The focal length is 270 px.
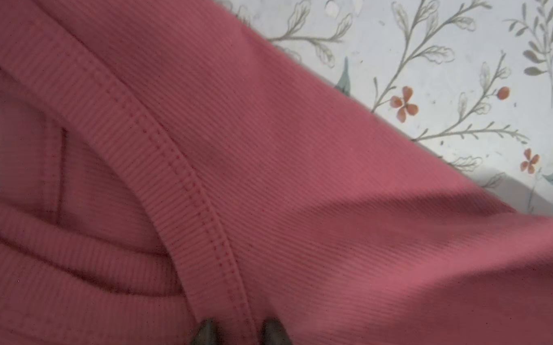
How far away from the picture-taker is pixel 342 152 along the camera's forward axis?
11.1 cm

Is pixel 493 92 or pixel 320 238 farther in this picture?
pixel 493 92

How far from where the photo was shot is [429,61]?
0.134 m

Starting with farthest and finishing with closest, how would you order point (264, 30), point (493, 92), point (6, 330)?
point (493, 92), point (264, 30), point (6, 330)

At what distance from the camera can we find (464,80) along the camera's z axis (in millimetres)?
142

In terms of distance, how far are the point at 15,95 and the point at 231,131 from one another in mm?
66

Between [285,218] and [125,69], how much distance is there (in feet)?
0.223

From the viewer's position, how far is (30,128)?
7.7cm

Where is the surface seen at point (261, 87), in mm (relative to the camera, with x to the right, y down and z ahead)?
(-6, -28, 96)

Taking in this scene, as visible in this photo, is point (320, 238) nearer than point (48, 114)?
No

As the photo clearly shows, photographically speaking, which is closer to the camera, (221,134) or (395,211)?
(221,134)

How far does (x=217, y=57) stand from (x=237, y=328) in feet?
0.270

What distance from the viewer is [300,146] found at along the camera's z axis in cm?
10.1

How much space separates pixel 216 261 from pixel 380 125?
8.5 centimetres

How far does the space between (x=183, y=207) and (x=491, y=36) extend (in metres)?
0.160

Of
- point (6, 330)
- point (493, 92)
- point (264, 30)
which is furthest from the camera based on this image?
point (493, 92)

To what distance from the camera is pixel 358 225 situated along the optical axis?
0.111 metres

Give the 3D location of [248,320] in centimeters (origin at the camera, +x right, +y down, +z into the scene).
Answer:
(-1.0, 4.4, 8.6)

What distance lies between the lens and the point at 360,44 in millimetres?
121

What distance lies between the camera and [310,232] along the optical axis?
10.0 cm

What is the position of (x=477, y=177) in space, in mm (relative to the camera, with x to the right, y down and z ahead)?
(98, 2, 149)

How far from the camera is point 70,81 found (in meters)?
0.072

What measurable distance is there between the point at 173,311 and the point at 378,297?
77mm
